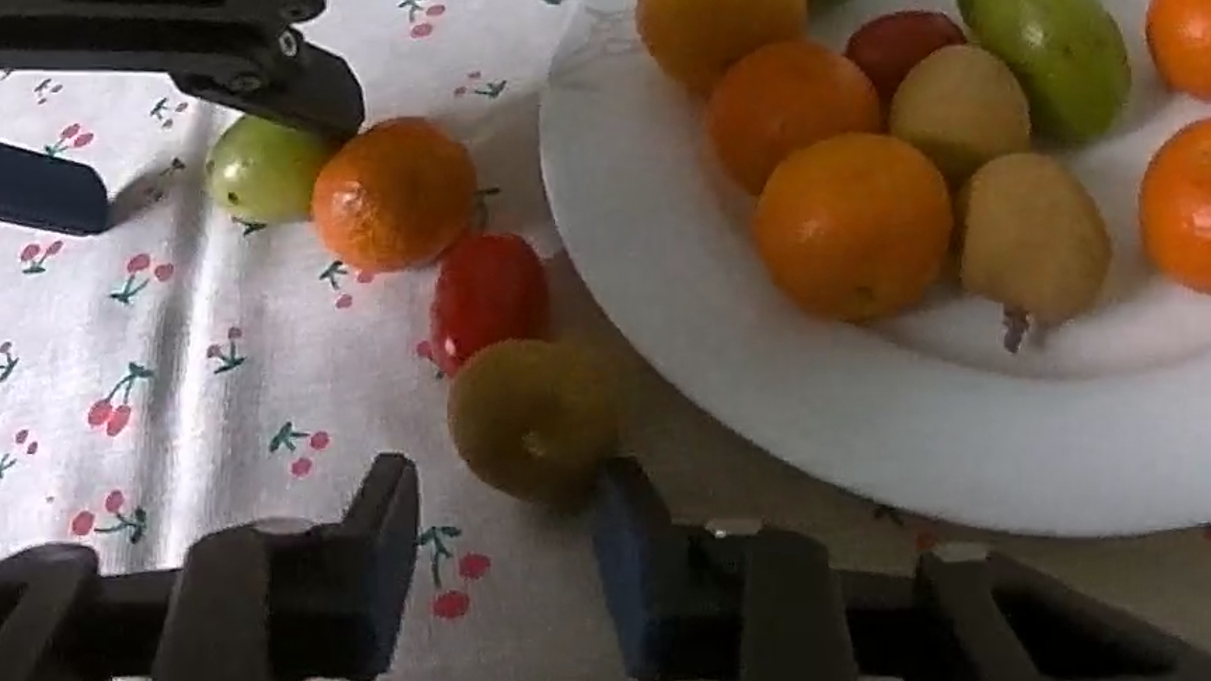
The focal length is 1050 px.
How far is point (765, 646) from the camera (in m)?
0.073
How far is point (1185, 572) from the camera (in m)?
0.128
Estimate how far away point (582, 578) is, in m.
0.163
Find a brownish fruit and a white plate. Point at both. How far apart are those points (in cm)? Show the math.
Brownish fruit: pixel (533, 419), depth ≈ 15.3 cm
White plate: pixel (932, 458), depth ≈ 14.5 cm
Offset in the image plane ≈ 6.1 cm
Depth offset = 15.3 - 14.5 = 0.8 cm
Total distance = √(offset in the image plane² + depth offset²) = √(6.1² + 0.8²) = 6.2 cm
